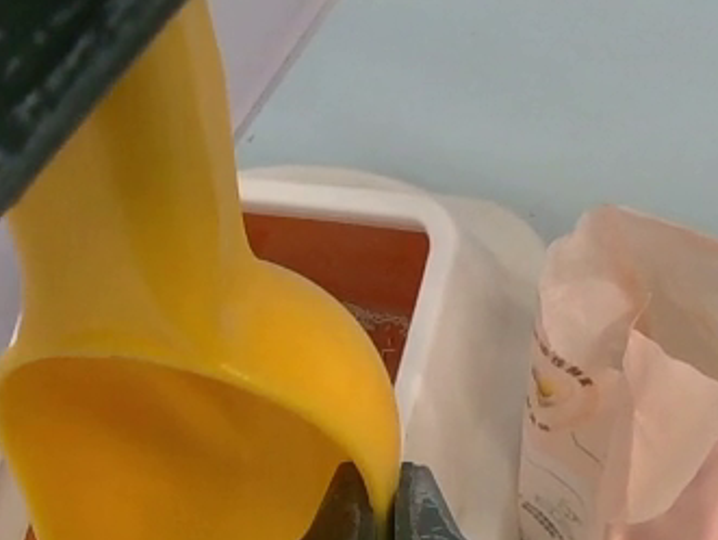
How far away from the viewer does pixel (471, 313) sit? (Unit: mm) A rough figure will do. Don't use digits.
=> three hundred sixty-seven millimetres
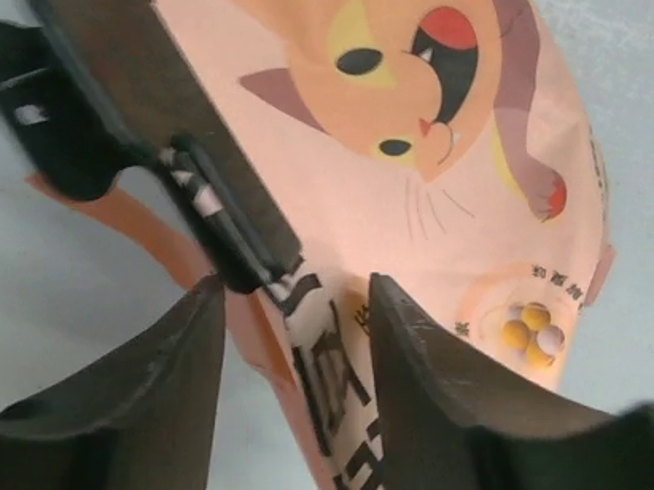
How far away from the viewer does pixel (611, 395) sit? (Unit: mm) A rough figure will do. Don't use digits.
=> three hundred nine millimetres
